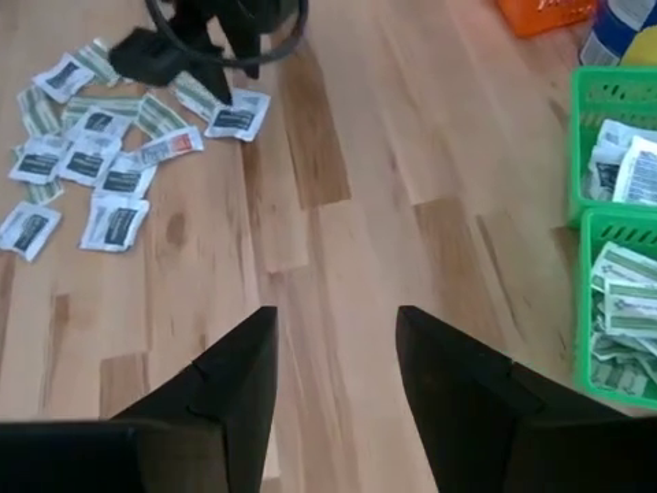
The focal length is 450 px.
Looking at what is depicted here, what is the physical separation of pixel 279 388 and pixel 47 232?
0.855ft

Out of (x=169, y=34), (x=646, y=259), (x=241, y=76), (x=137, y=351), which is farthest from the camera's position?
(x=241, y=76)

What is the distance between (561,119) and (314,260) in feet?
0.768

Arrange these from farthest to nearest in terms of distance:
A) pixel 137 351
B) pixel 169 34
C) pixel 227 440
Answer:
pixel 137 351
pixel 169 34
pixel 227 440

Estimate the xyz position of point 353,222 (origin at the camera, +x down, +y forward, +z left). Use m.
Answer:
(-0.019, 0.358, -0.020)

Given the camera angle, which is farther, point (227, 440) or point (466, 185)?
point (466, 185)

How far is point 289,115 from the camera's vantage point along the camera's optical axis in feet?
1.343

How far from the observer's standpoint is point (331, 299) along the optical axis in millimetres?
334

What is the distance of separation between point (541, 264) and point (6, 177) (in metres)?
0.493

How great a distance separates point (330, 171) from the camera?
380 millimetres

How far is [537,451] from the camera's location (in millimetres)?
55

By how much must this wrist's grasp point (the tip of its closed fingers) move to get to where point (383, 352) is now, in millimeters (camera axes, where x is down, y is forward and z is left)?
(56, 204, -35)

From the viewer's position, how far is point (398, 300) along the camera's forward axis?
32.8cm

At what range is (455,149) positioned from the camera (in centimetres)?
37.4

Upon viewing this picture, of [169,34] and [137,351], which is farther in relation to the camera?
[137,351]

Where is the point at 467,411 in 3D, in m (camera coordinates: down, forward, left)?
(0.026, 0.072, -0.022)

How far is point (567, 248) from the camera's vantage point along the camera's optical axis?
12.92 inches

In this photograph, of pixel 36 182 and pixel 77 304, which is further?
pixel 36 182

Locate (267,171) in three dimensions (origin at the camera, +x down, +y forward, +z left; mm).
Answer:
(-66, 388, 54)

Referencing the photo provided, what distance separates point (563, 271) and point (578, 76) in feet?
0.452

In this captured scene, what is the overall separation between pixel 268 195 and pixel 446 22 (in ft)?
0.802

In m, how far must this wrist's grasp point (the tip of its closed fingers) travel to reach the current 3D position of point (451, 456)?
0.040

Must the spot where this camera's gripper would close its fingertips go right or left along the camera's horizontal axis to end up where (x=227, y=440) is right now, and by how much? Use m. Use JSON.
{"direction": "left", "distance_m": 0.017}

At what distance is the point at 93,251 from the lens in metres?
0.376

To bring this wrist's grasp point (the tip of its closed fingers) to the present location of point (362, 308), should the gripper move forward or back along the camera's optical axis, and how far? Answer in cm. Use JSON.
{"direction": "forward", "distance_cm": 21.9}

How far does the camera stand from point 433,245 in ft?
1.122

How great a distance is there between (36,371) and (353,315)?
257 mm
